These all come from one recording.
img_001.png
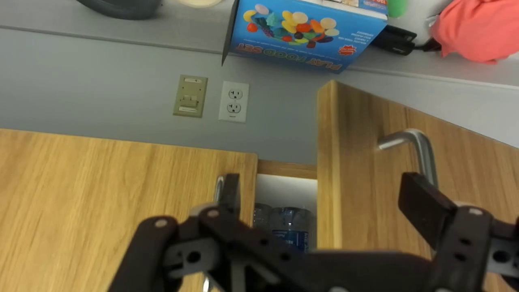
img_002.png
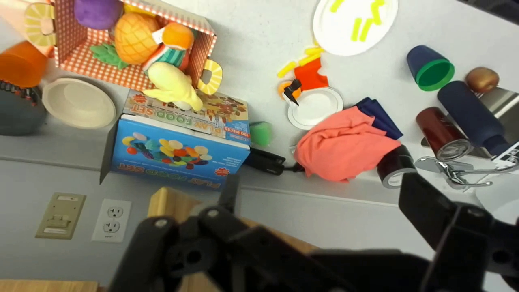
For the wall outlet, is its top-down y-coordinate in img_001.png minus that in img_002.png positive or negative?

negative

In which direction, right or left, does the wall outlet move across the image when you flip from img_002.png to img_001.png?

right

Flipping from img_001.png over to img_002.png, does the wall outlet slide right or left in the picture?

left

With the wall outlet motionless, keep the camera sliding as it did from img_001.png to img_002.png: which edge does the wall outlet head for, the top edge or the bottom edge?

the bottom edge

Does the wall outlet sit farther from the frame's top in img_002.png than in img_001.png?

yes

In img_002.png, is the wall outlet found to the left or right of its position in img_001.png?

left

